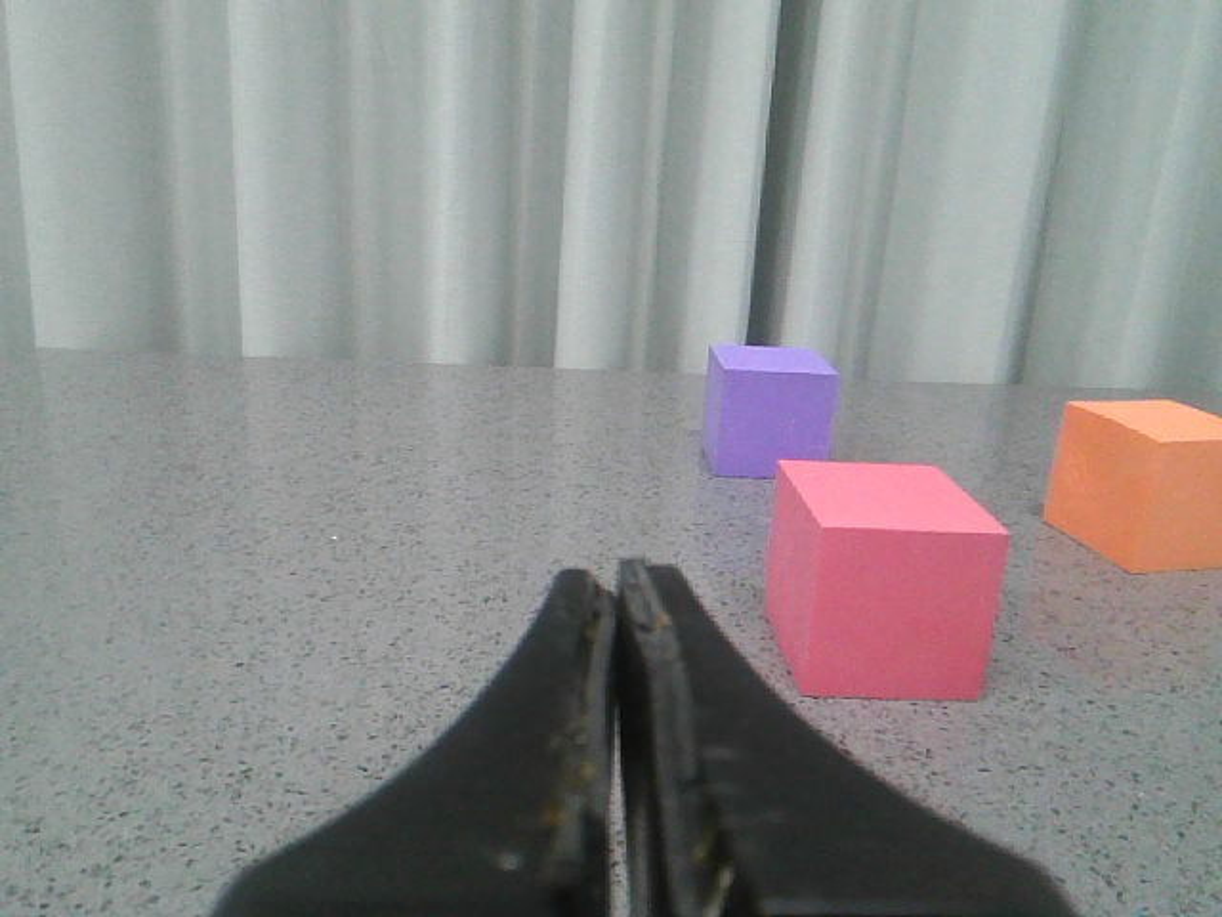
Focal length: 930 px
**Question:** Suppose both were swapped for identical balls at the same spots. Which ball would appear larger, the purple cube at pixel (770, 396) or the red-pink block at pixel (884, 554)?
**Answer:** the red-pink block

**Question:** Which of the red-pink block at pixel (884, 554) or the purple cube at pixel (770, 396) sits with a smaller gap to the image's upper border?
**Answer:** the purple cube

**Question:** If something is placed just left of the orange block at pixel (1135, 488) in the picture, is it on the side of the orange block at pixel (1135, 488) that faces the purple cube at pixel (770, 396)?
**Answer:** yes

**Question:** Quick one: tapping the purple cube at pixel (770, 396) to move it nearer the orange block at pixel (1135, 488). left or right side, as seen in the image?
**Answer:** left

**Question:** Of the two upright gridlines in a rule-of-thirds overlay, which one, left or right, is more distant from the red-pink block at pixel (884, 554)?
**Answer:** left

